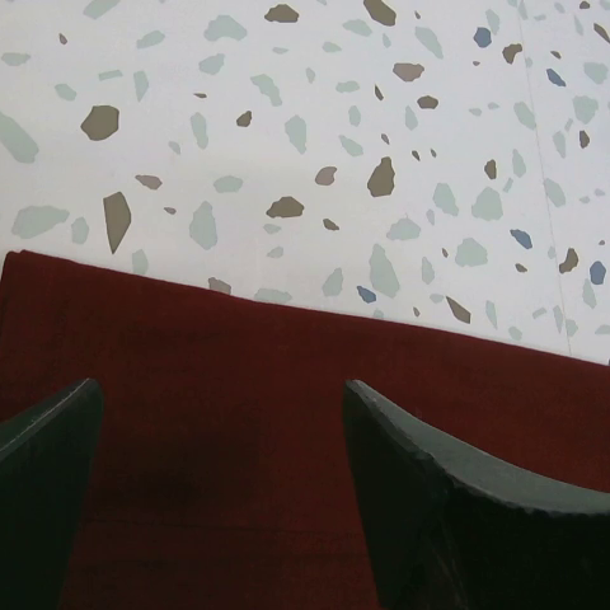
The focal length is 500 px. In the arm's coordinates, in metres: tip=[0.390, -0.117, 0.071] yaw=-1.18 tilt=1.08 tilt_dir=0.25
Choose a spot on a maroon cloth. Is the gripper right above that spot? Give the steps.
Maroon cloth: at (220, 501)
Going straight down, the gripper lands at: (187, 398)
Error right in the image ≈ 0.014 m
Error up in the image ≈ -0.040 m
Image right, in the arm's axes = (cos(yaw), sin(yaw)) = (cos(-1.18), sin(-1.18)) = (0.381, -0.925)
Image up, in the arm's axes = (-sin(yaw), cos(yaw)) = (0.925, 0.381)
Move = error right × image right + error up × image up = 0.014 × (0.381, -0.925) + (-0.040) × (0.925, 0.381) = (-0.032, -0.028) m
Target = tip + move = (0.390, -0.117) + (-0.032, -0.028) = (0.358, -0.145) m
Distance to move = √((-0.032)² + (-0.028)²) = 0.043 m
Lined up (within 0.02 m)? 0.043 ≥ 0.02, so no
